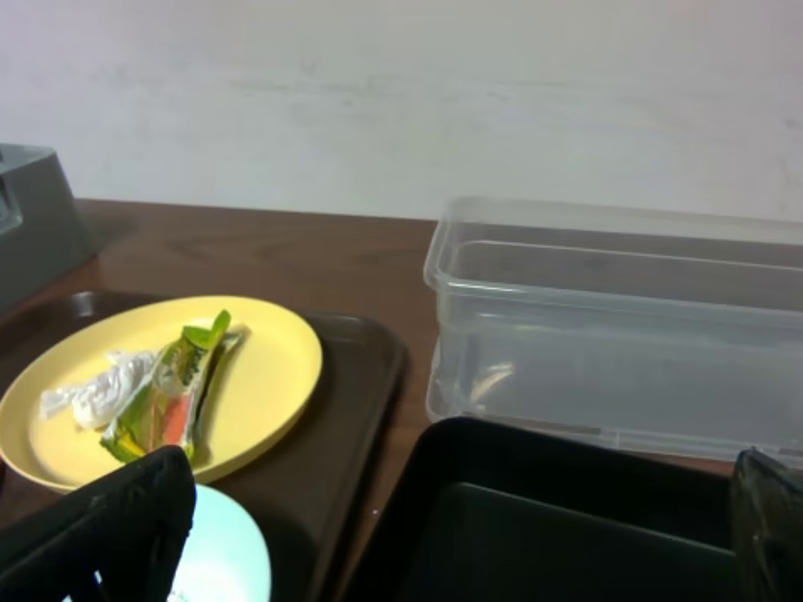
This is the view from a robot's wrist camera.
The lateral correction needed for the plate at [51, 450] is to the left.
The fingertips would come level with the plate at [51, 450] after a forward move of 17 centimeters.
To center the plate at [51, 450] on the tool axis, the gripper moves 23 centimeters left and 13 centimeters down.
